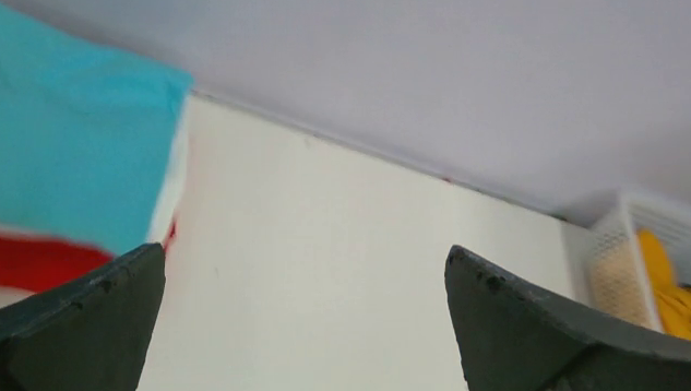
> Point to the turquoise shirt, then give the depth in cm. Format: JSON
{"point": [16, 137], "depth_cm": 38.5}
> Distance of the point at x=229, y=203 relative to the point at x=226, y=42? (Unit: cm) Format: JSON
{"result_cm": 17.5}
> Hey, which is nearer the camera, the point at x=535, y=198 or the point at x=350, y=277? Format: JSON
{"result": "point at x=350, y=277"}
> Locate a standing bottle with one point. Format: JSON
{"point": null}
